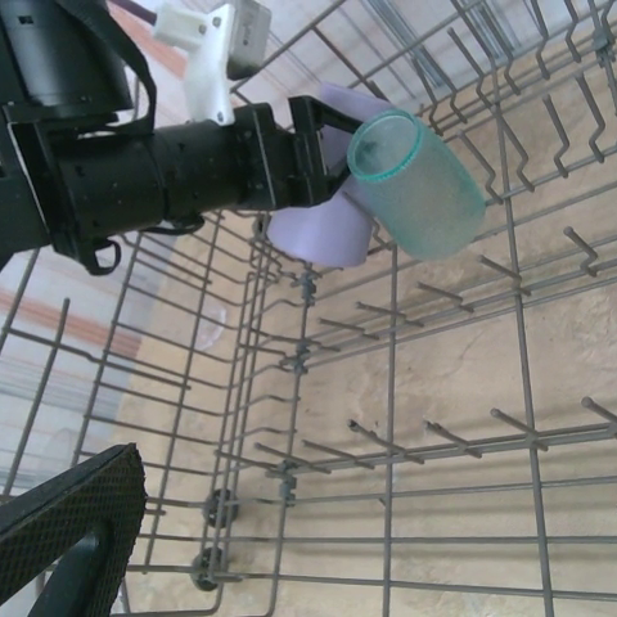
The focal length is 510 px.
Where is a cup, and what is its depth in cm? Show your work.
Position in the image: (418, 189)
Edge pixels: (361, 126), (466, 244)
Size in pixels = √((466 − 361)² + (244 − 126)²) = 158 px
Physical size ≈ 11.2 cm
Distance from the camera = focal length × physical size ÷ size in pixels = 510 × 11.2 ÷ 158 = 36.2 cm
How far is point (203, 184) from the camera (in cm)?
31.0
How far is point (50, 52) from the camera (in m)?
0.240
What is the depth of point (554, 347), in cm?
35.3
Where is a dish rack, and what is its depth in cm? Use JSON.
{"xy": [333, 469], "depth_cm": 42.2}
